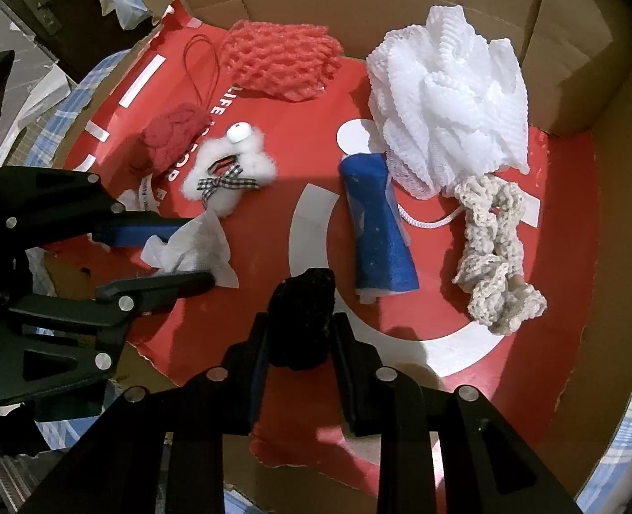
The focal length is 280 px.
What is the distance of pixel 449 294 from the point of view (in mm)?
126

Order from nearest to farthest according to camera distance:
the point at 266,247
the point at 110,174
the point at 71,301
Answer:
1. the point at 71,301
2. the point at 266,247
3. the point at 110,174

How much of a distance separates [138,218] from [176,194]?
56mm

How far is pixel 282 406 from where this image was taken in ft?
0.403

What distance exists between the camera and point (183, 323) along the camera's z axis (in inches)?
5.57

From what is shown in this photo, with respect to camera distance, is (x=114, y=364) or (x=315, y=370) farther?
(x=315, y=370)

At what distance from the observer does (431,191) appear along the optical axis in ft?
0.427

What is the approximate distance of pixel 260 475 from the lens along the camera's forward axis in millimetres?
94

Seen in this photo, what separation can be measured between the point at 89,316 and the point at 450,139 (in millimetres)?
170

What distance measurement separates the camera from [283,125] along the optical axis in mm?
167

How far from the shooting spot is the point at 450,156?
4.35 inches

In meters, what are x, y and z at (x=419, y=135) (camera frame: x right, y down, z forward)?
(0.049, -0.056, 0.112)

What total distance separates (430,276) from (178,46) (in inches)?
10.82

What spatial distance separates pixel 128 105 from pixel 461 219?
0.871 feet

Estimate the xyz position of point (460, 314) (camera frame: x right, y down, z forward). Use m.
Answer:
(0.072, 0.029, 0.122)

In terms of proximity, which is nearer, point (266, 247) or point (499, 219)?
point (499, 219)

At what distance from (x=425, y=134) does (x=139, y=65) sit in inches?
9.26

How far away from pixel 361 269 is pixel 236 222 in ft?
0.256

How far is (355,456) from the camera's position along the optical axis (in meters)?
0.110

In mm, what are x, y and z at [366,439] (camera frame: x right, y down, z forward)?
(25, 84, 106)

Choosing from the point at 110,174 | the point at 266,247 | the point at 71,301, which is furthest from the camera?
the point at 110,174

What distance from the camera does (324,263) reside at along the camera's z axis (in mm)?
139
